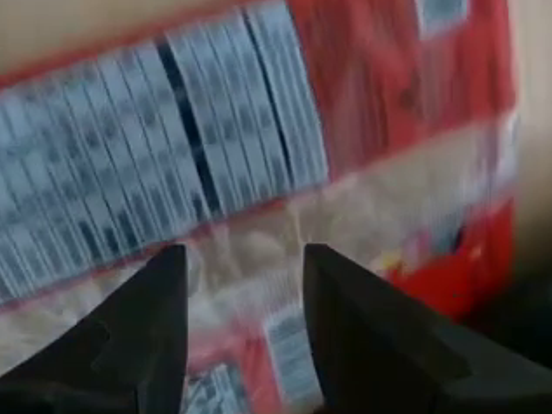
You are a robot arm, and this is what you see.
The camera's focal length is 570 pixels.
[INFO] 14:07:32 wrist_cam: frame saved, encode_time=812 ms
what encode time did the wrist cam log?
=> The logged encode time was 812 ms.
Does the single bag at (133, 183) or pixel (469, 399) sit farther from the camera?
=> single bag at (133, 183)
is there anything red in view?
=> Yes, there is
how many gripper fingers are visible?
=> Two fingers
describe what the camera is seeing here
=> A blurry close-up of red and clear plastic packaging with white printed label panels on a tan surface, with two dark gripper fingers at the bottom.
